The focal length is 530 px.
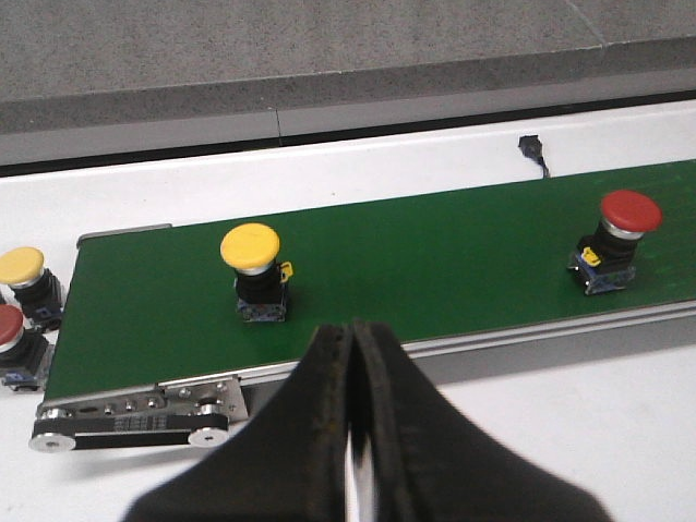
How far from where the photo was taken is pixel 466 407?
425mm

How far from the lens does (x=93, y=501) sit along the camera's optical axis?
387mm

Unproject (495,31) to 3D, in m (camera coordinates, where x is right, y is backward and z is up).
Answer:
(0.168, -0.601, 0.262)

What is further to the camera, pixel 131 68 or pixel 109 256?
pixel 131 68

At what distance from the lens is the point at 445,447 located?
7.2cm

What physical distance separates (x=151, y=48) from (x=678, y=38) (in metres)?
0.586

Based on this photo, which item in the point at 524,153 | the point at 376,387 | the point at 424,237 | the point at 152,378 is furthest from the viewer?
the point at 524,153

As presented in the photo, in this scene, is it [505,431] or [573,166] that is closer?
[505,431]

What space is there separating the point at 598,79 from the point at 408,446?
659 mm

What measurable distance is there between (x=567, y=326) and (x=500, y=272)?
61 millimetres

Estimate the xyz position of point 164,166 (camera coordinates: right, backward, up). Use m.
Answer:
(-0.212, -0.614, 0.109)

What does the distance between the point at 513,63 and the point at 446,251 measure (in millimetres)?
274

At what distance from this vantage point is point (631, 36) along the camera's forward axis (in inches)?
22.99

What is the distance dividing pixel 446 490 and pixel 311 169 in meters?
0.560

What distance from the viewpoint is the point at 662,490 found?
38.1cm

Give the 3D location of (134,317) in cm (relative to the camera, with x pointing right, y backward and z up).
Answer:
(-15.8, -40.0, -4.2)

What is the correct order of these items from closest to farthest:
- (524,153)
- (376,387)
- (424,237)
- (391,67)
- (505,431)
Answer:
(376,387), (505,431), (424,237), (391,67), (524,153)

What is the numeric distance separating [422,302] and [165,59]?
0.404 metres

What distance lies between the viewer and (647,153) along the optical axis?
60.2 centimetres

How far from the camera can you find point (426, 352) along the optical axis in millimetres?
389

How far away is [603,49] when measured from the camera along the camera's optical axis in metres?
0.580

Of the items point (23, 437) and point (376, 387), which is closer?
point (376, 387)

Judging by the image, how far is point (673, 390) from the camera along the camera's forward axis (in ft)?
1.401
